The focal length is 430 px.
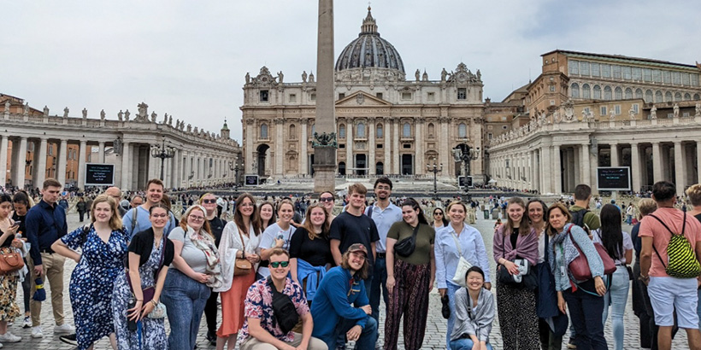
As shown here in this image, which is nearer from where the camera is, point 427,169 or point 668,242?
point 668,242

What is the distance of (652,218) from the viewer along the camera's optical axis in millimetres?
4688

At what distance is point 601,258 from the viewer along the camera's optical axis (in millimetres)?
4910

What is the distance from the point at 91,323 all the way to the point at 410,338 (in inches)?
138

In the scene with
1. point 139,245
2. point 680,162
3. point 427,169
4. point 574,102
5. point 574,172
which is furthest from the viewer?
point 427,169

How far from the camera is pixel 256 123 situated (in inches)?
2864

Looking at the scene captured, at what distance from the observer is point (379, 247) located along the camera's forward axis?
18.5 feet

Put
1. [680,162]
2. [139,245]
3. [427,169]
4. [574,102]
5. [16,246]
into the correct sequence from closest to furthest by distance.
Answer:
[139,245]
[16,246]
[680,162]
[574,102]
[427,169]

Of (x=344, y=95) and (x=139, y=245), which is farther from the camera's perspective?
(x=344, y=95)

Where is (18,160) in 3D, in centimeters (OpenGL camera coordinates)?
(-3166, 134, -4088)

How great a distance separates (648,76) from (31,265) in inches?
3014

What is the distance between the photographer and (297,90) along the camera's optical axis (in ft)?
238

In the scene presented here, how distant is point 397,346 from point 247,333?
2457mm

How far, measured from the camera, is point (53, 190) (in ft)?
18.9

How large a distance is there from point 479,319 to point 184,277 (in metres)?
3.17

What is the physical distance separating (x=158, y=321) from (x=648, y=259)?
17.1ft

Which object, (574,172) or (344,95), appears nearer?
(574,172)

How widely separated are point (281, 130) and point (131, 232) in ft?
221

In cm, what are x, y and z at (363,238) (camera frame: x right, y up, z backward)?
(16, -75, -507)

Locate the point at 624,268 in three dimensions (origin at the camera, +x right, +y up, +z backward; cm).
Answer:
(341, -116, -533)

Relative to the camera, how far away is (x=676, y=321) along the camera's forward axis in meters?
4.89

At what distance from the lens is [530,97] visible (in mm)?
67000

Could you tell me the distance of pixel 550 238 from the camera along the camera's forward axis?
4.86 m
